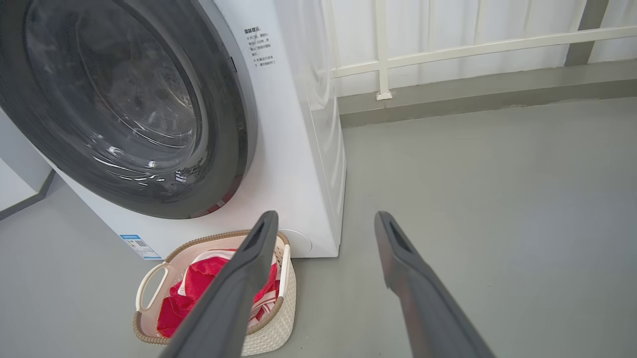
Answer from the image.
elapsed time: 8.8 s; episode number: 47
Depth check: is the point at 276,114 in front of the point at 399,74 from the camera's point of view? Write 1 for yes and 0 for no.
1
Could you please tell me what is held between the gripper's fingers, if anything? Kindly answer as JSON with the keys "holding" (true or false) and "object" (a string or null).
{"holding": false, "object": null}
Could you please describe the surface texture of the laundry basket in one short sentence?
The basket has a woven-looking, textured surface.
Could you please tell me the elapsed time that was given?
8.8 s
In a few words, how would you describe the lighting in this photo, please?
Bright, soft and fairly even.
I want to know how far the point at 399,74 is from the white railing at 448,54. Use centimeters. A rough figure will do.
22
